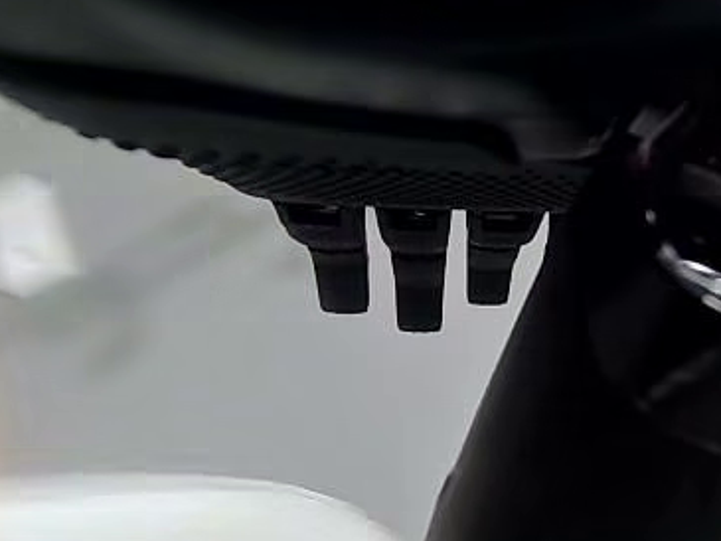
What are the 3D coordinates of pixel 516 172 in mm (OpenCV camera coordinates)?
(19, -12, 72)

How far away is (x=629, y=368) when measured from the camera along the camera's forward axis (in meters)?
0.066

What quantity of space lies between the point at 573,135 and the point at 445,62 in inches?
0.79

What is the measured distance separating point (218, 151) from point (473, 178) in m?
0.031

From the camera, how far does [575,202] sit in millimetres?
73

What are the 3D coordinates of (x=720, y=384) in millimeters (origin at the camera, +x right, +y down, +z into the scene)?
(39, 12, 59)

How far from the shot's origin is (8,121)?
97.5cm

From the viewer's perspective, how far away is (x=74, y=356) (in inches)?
31.95

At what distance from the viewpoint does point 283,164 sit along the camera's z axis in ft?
0.226

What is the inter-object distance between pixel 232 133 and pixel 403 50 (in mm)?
17

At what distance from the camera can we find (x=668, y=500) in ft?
0.224

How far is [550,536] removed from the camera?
7.6cm

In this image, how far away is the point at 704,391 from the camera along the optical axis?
0.060 metres

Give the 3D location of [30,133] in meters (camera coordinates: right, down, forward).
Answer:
(-0.440, -0.184, 0.958)

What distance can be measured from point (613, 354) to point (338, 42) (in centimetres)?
4.6

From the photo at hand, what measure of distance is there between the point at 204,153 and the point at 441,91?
2.4 cm

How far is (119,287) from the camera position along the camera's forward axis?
0.831m
